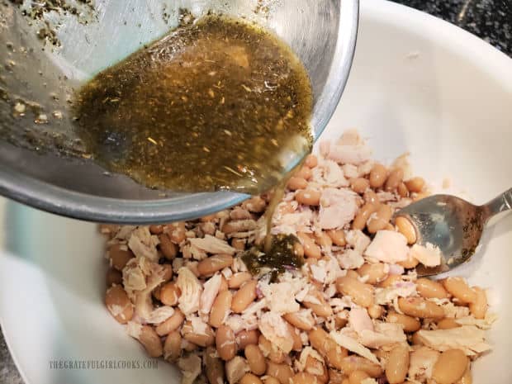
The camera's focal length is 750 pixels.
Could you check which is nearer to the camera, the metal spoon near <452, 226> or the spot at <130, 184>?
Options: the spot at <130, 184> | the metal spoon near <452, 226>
the spot at <130, 184>
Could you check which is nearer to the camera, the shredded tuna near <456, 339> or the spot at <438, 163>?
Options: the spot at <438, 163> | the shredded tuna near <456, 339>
the shredded tuna near <456, 339>
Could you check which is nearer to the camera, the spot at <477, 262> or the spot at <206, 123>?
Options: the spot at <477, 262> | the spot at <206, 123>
the spot at <206, 123>
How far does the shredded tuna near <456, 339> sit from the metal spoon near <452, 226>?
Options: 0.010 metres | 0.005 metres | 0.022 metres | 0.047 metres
0.047 metres
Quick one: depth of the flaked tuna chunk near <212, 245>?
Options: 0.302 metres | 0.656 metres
0.302 metres
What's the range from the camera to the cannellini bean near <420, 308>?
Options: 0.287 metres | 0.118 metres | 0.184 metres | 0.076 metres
0.287 metres
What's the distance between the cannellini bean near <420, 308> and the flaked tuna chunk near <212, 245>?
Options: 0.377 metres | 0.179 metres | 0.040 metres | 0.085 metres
0.085 metres
